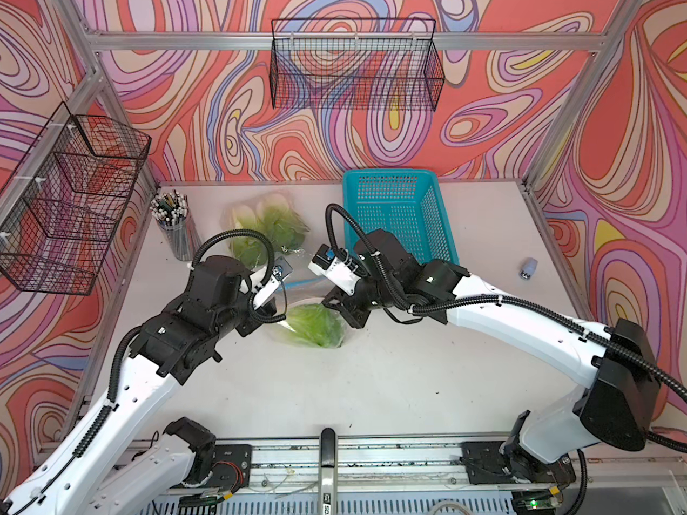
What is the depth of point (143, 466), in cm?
56.5
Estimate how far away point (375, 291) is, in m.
0.644
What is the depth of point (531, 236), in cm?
111.6
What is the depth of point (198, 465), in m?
0.654
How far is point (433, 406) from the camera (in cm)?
83.3
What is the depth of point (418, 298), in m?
0.557
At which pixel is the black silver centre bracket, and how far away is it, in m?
(328, 461), 0.709 m
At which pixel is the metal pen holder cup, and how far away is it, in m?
(169, 208), 0.955 m
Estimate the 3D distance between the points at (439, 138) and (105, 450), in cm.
105.0
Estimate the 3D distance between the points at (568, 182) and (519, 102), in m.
0.259
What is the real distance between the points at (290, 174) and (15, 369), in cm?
80.8
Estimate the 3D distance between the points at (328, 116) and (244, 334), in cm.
66.3
